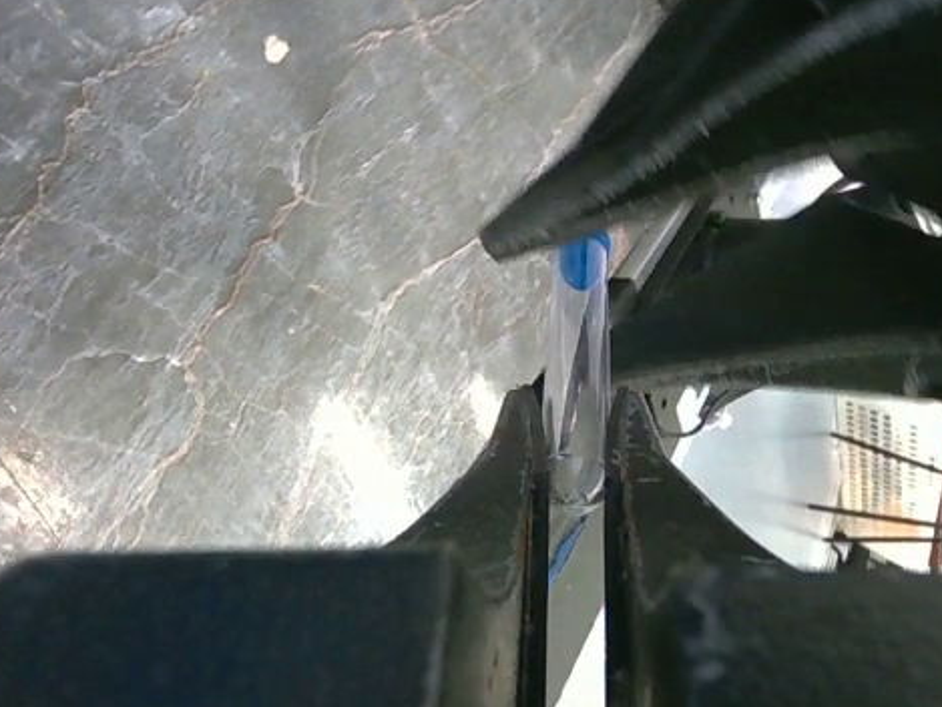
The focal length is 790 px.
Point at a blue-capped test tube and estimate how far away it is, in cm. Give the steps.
Pixel: (577, 380)
Edge pixels: (545, 373), (607, 374)
Span in pixels = sqrt((607 - 545)^2 + (374 - 373)^2) = 62 px
Physical span: about 1.2 cm
Depth = focal length * physical span / span in pixels = 790 * 1.2 / 62 = 15.3 cm
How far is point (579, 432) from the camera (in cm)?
12.0
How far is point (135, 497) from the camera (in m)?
0.167
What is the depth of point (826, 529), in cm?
89.5
